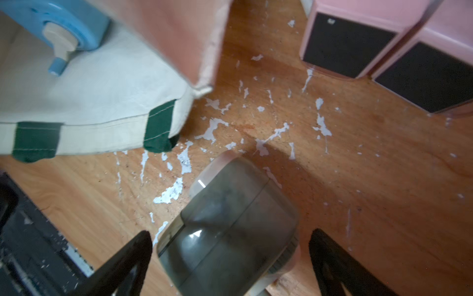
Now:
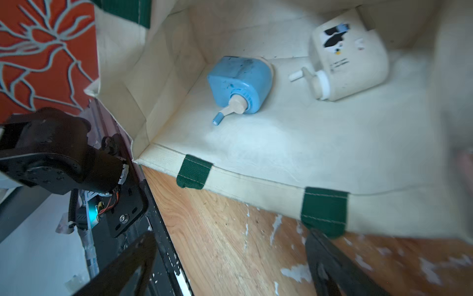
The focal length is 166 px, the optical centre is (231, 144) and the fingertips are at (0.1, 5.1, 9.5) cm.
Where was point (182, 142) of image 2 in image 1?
[11, 109]
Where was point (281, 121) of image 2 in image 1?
[127, 47]
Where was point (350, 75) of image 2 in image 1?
out of view
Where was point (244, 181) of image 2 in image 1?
[101, 130]
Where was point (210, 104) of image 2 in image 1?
[45, 51]
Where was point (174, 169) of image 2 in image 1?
[5, 145]
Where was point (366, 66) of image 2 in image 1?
out of view
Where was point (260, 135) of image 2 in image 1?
[109, 71]
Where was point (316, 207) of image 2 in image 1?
[153, 126]
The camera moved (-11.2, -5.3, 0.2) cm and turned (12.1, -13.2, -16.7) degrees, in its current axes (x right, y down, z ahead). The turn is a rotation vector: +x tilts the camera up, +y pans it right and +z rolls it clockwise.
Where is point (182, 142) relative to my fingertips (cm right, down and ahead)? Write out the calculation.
Match in image 1: (11, 109)
Lens distortion: small
Without the rotation = (11, 109) rotated by (-12.1, 13.2, 16.7) degrees = (108, 106)
Parallax in x = 108 - 182 = -74 px
Pixels from centre = 108 - 231 = -123 px
Depth = (focal length × move right - pixels from centre × move ahead) / parallax = (166 × (-11.2) - (-123) × 0.2) / (-74) = (-1859.2 - (-24.6)) / (-74) = -1834.6 / (-74) = 24.8 cm
Right of the camera = (x - centre x) × depth / focal length = (182 - 231) × 24.8 / 166 = -7.3 cm
Down from the camera = (y - centre y) × depth / focal length = (142 - 144) × 24.8 / 166 = -0.3 cm
Offset = (right, down, depth) - fingertips = (-7.3, -0.3, 24.8) - (0.1, 5.1, 9.5) = (-7.4, -5.4, 15.3) cm
Between the fingers? no
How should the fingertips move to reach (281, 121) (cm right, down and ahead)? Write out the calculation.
Match in image 1: (127, 47)
Lens distortion: small
Without the rotation = (127, 47) rotated by (-12.1, 13.2, 16.7) degrees = (202, 79)
Parallax in x = 202 - 281 = -79 px
Pixels from centre = 202 - 231 = -29 px
Depth = (focal length × move right - pixels from centre × move ahead) / parallax = (166 × (-11.2) - (-29) × 0.2) / (-79) = (-1859.2 - (-5.8)) / (-79) = -1853.4 / (-79) = 23.5 cm
Right of the camera ≈ 7.0 cm
Down from the camera ≈ -3.1 cm
Offset = (right, down, depth) - fingertips = (7.0, -3.1, 23.5) - (0.1, 5.1, 9.5) = (6.9, -8.2, 14.0) cm
Between the fingers? no
